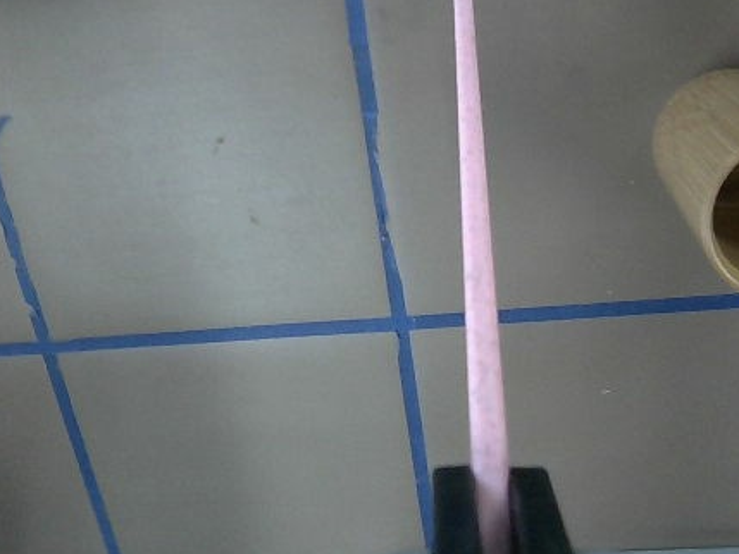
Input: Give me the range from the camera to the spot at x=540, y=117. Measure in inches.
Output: 17.4 in
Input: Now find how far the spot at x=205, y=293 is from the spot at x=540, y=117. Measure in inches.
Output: 9.5 in
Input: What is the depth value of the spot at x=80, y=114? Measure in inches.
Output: 19.3 in
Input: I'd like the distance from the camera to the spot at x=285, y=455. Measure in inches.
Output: 22.5 in
